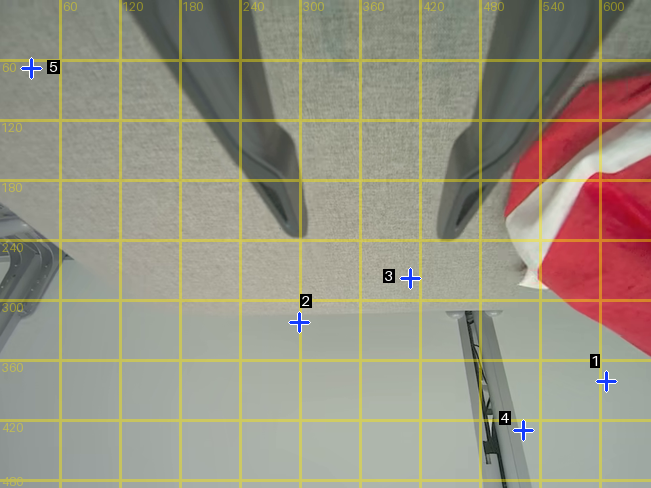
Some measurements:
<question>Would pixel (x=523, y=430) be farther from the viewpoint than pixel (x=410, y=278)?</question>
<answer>yes</answer>
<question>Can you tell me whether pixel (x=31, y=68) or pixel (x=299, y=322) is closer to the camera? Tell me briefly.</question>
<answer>Pretty sure it's pixel (x=31, y=68).</answer>
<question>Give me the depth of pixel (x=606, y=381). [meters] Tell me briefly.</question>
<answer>Somewhere near 0.520 m.</answer>
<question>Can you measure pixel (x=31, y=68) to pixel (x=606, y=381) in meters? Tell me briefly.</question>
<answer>Just about 0.803 m.</answer>
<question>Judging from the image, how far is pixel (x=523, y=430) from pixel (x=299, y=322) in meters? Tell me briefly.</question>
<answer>approx 0.453 m</answer>
